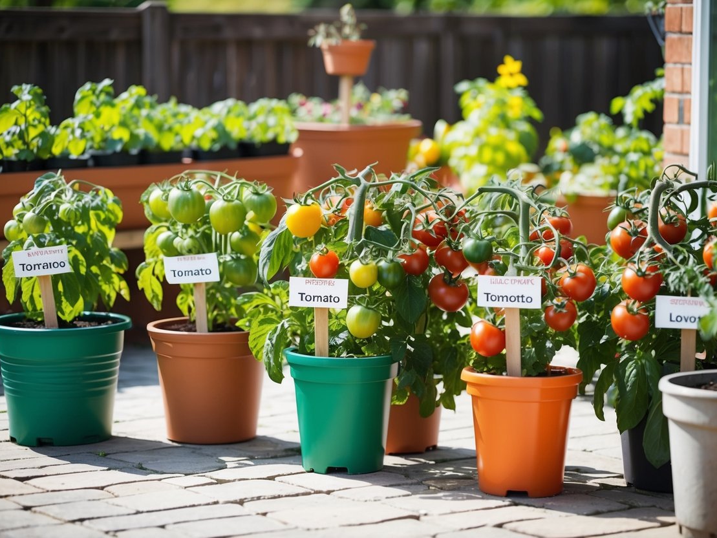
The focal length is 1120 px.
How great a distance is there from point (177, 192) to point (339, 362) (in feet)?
2.74

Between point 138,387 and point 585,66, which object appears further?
point 585,66

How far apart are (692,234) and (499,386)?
2.97 feet

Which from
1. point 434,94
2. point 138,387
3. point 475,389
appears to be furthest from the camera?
point 434,94

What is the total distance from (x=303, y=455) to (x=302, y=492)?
0.25m

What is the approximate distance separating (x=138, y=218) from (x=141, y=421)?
154cm

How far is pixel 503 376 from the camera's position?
319 cm

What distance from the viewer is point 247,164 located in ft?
18.5

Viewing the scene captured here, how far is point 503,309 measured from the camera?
3337 mm

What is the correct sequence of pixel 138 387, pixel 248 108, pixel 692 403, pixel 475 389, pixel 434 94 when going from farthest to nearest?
pixel 434 94
pixel 248 108
pixel 138 387
pixel 475 389
pixel 692 403

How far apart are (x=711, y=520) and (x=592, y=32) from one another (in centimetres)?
609

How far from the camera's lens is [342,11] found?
20.5 ft

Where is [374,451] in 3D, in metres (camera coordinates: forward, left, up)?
(3.45, -0.05, -0.56)

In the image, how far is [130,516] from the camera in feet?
9.74

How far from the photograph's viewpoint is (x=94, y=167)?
5.24 metres

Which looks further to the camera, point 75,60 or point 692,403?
point 75,60

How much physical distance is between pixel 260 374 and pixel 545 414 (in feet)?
3.82

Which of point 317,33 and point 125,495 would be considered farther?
point 317,33

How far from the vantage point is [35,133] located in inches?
188

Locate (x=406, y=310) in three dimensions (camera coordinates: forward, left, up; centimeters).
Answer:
(330, -14, -12)

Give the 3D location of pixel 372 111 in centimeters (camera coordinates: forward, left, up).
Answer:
(687, -8, 96)

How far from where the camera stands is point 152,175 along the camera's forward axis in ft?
17.6

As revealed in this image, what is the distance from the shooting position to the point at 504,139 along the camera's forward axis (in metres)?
6.58
